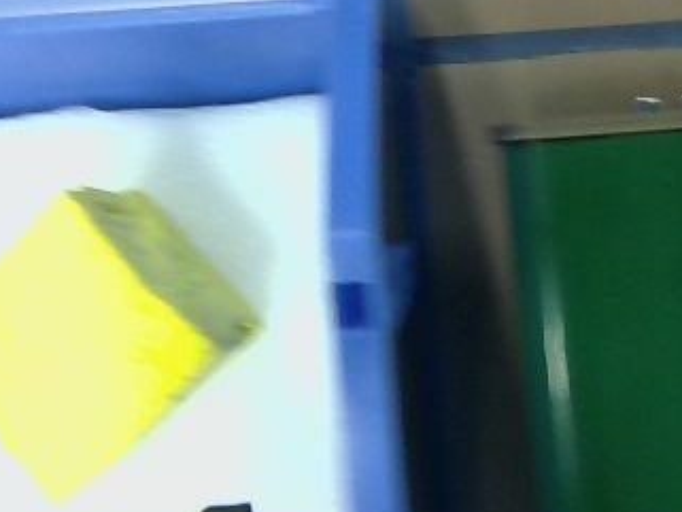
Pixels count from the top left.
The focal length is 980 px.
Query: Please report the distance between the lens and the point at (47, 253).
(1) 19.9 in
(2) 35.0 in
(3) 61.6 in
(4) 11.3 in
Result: (4) 11.3 in
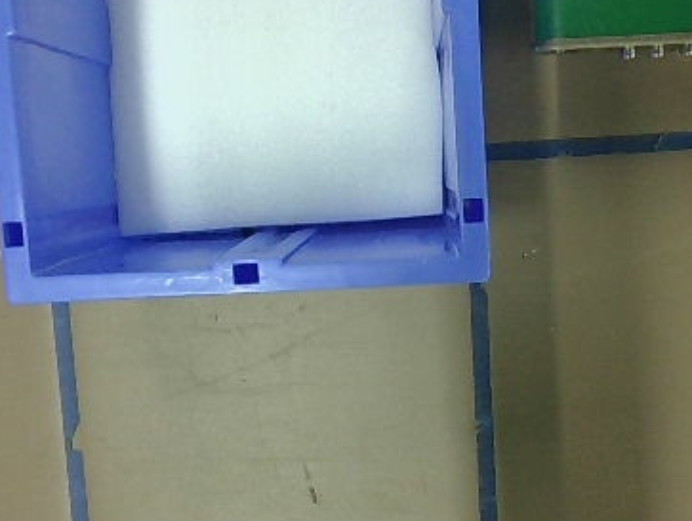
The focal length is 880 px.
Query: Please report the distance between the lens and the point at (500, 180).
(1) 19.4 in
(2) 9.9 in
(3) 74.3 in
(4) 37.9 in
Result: (1) 19.4 in
